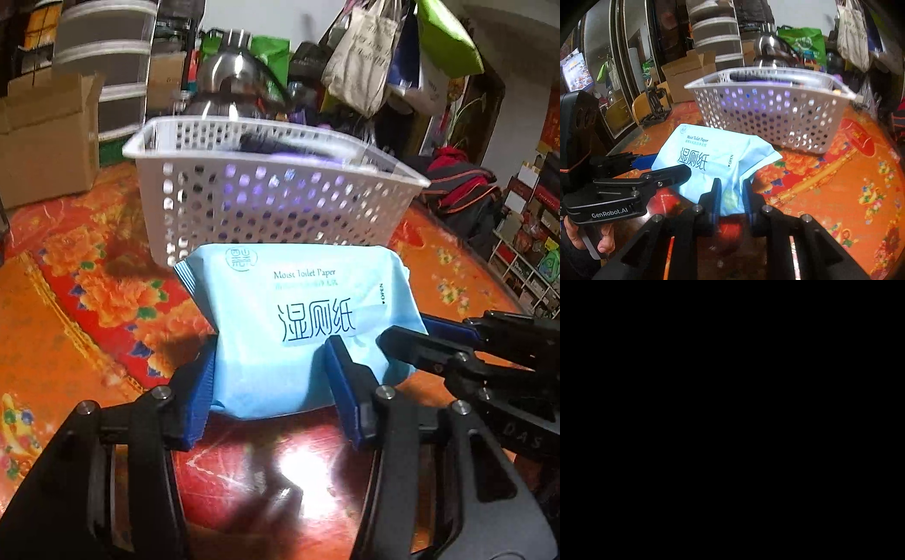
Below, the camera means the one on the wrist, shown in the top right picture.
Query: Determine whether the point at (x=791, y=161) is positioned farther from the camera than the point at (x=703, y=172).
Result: Yes
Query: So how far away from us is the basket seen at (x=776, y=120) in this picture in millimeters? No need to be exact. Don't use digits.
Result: One hundred ninety-five millimetres
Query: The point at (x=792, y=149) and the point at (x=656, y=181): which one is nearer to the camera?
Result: The point at (x=656, y=181)
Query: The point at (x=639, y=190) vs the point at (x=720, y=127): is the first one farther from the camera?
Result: No
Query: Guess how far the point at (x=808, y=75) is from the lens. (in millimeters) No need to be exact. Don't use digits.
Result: Two hundred sixty-nine millimetres
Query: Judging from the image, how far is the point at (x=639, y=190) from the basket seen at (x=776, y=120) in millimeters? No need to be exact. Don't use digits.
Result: One hundred ninety-seven millimetres
